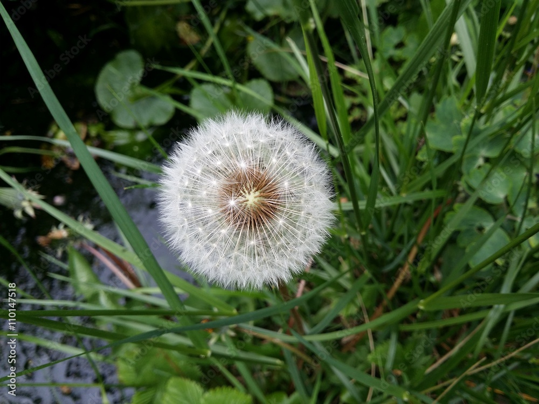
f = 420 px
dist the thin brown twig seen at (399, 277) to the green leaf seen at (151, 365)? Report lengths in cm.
about 8.9 cm

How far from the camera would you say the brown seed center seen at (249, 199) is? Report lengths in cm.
about 10.6 cm

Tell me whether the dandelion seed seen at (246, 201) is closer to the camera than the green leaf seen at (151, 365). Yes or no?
yes

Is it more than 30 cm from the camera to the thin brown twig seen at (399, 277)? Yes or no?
no

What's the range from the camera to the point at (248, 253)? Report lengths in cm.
about 10.4 cm

